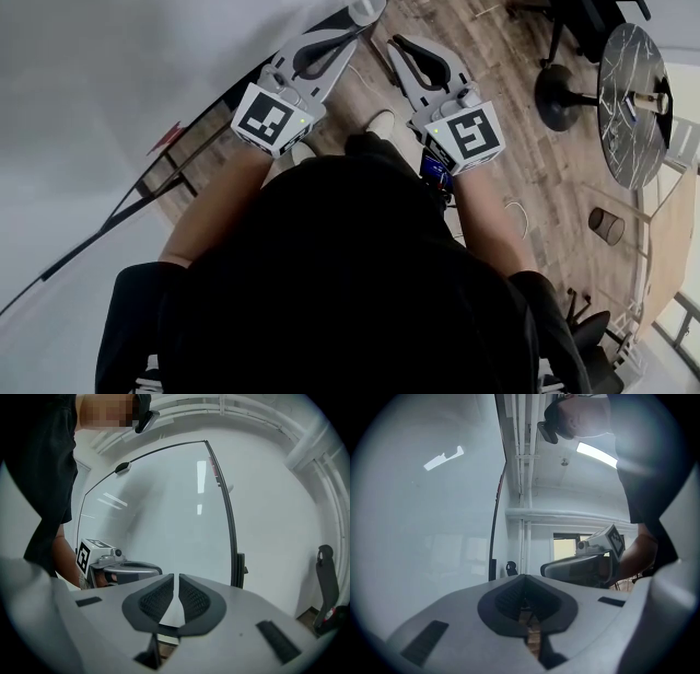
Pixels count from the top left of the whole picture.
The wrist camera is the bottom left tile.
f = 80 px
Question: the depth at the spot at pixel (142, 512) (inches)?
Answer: 13.0 inches

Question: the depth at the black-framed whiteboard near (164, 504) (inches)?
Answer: 12.1 inches

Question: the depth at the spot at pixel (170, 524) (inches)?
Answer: 11.6 inches

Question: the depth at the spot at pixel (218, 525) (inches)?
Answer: 9.8 inches

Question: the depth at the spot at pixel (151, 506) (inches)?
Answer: 12.6 inches

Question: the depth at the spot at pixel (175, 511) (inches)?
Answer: 11.6 inches

